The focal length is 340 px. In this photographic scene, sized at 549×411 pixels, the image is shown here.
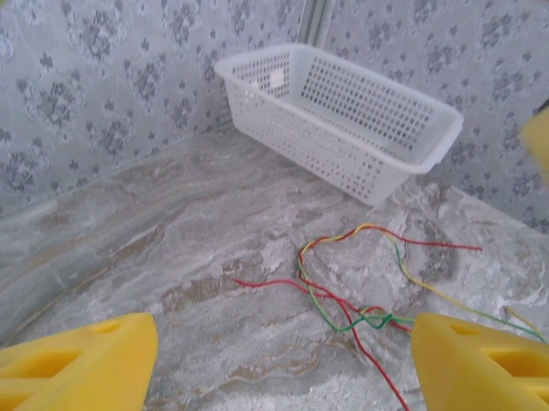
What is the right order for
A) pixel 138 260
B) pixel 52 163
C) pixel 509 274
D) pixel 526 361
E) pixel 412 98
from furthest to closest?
pixel 412 98, pixel 509 274, pixel 52 163, pixel 138 260, pixel 526 361

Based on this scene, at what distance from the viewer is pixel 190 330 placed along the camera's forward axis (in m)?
0.310

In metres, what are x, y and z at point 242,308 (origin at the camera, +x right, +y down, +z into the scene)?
(-0.036, 0.103, 0.337)

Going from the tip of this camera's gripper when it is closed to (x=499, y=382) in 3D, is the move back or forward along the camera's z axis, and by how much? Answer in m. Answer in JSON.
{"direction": "back", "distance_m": 0.035}

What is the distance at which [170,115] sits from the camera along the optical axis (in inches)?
19.82

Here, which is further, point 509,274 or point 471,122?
point 471,122

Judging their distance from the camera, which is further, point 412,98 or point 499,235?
point 412,98

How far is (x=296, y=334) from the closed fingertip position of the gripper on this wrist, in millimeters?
252

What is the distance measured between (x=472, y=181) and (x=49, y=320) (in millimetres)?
676

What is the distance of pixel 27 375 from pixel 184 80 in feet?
1.587

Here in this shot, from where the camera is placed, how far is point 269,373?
296 mm

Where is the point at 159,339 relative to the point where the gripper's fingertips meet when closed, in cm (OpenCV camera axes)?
(-10.8, 8.5, 20.6)

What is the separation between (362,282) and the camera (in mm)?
392

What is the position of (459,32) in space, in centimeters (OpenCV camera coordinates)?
(29.2, -28.0, 53.8)

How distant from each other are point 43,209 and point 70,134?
9.3cm

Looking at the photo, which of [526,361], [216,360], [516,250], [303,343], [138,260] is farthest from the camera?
[516,250]

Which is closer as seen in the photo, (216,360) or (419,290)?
(216,360)

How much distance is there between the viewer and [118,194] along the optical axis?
418 mm

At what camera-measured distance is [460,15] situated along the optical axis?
52.7 cm

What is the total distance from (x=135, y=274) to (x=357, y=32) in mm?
574

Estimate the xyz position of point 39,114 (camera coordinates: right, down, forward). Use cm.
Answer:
(-25.3, -9.7, 35.3)

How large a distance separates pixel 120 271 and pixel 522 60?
2.061ft

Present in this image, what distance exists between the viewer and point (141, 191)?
16.88 inches

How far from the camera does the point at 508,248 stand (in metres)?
0.489

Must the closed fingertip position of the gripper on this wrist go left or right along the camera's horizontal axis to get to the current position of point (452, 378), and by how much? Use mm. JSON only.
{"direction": "right", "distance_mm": 37}

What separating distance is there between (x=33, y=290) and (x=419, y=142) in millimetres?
589

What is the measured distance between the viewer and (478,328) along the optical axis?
0.079 m
